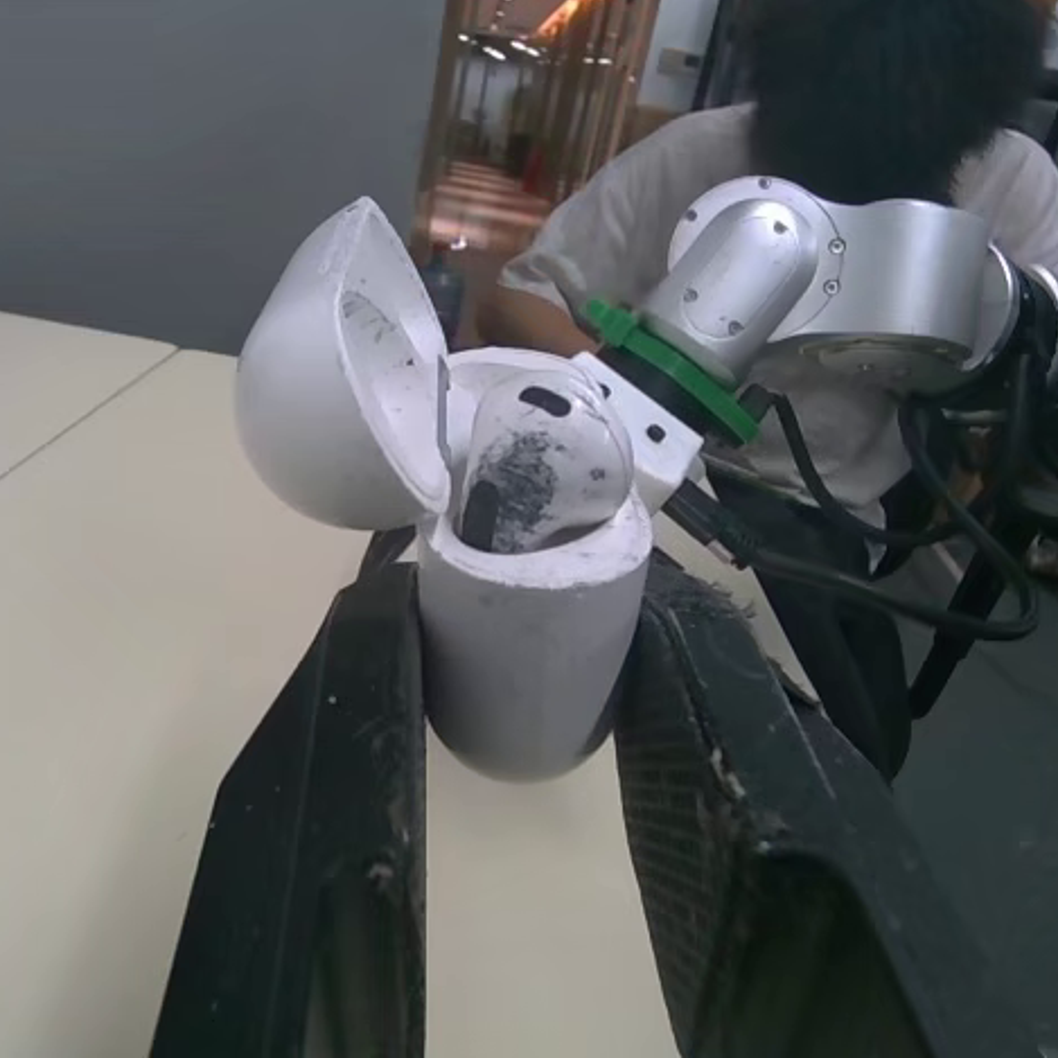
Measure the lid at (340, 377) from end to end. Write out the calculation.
Physical size ≈ 2.9 cm
Edges: (337, 215), (343, 527)
Size in the image = √((343 - 337)² + (527 - 215)²) = 312 px
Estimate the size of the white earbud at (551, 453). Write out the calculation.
Physical size ≈ 1.6 cm
Edges: (537, 548), (565, 372)
Size in the image = √((565 - 537)² + (548 - 372)²) = 178 px
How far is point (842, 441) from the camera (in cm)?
90.8
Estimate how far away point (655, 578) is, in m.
0.08
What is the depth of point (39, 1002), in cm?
19.8
